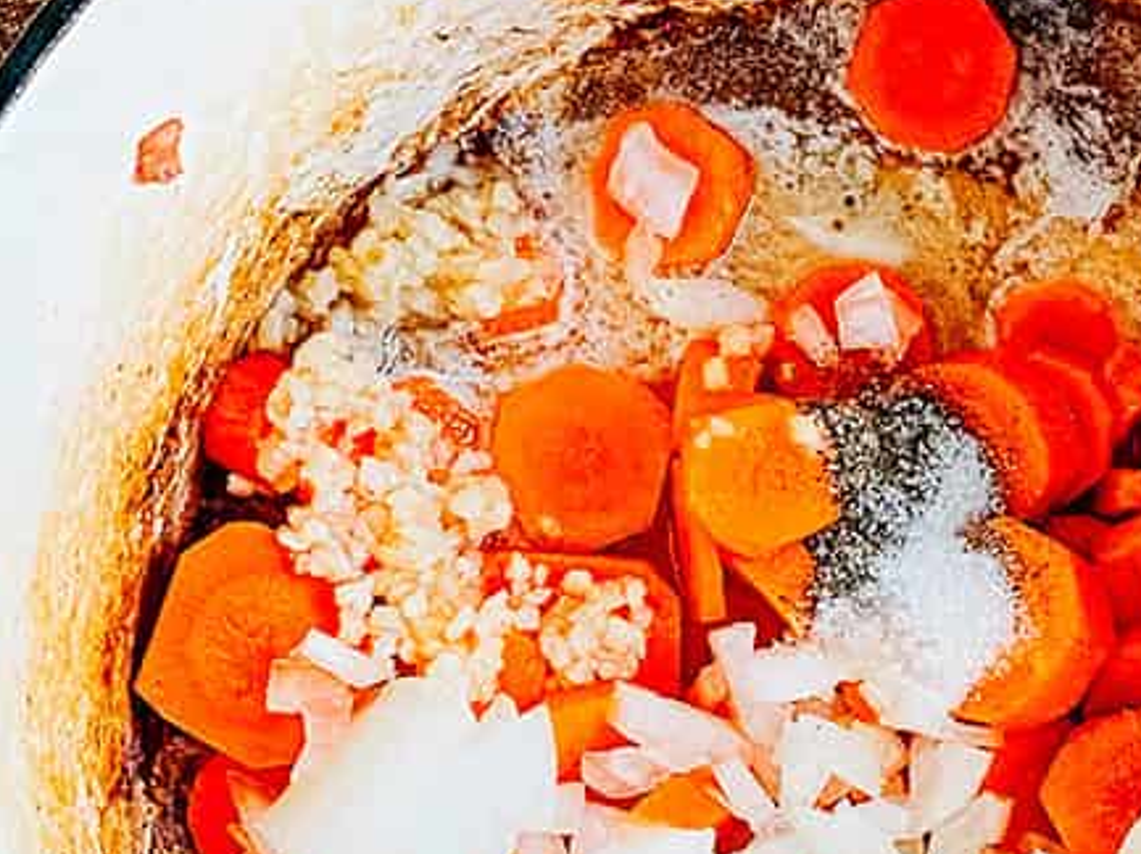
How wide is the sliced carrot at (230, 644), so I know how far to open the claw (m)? 0.028
